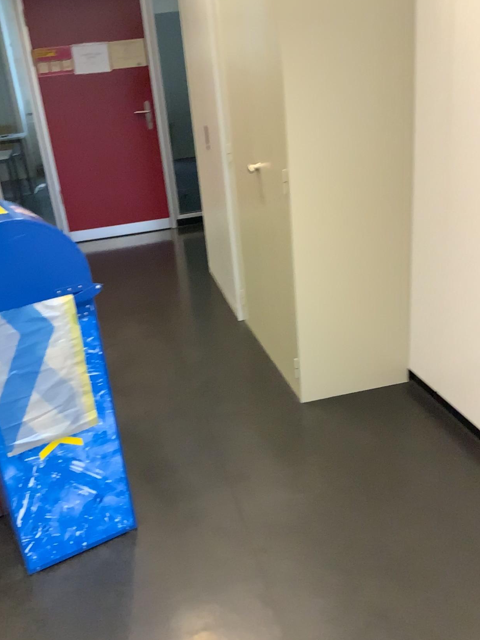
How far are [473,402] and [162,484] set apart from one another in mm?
1169

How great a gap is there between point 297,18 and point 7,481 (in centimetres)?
177

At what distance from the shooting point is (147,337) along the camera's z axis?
3.49m

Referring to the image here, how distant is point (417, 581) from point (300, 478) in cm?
58

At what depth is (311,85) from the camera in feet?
7.35

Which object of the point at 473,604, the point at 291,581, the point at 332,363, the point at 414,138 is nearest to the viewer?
the point at 473,604

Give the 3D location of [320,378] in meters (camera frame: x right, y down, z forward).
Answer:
(0.35, 0.25, 2.70)

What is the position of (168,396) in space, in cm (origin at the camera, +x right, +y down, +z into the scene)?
(-33, 35, 286)

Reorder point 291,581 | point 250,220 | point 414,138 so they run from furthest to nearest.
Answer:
point 250,220
point 414,138
point 291,581

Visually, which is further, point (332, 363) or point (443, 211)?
point (332, 363)

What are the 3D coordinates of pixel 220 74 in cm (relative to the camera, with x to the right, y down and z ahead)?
(-9, -120, 305)

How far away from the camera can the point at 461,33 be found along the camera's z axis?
2004 millimetres

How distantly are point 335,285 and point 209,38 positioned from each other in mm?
1553

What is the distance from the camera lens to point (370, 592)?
1.73 metres

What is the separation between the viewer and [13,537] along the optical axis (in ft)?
6.80

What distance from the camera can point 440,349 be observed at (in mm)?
2481

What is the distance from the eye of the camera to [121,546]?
1996 millimetres

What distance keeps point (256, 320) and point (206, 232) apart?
3.70 feet

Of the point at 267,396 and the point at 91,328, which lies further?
the point at 267,396

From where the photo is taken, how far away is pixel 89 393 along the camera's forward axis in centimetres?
183

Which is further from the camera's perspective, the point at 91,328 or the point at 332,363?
the point at 332,363

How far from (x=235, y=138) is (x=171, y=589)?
6.86 ft

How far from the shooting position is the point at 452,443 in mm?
2356
